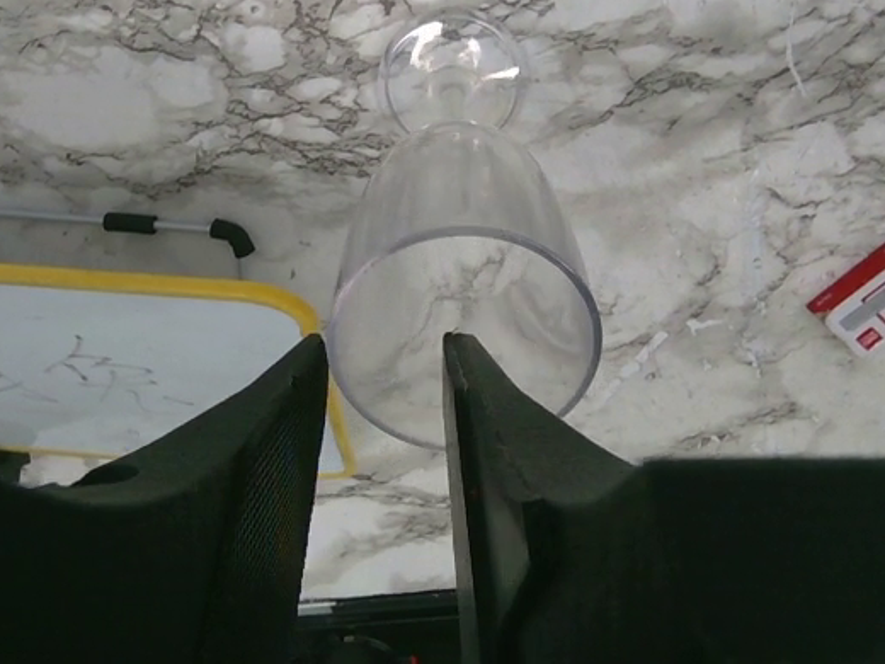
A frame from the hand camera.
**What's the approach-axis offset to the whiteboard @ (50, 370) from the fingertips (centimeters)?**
6.4 centimeters ahead.

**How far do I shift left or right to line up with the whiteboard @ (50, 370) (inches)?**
For the whiteboard @ (50, 370): 5.8 inches left.

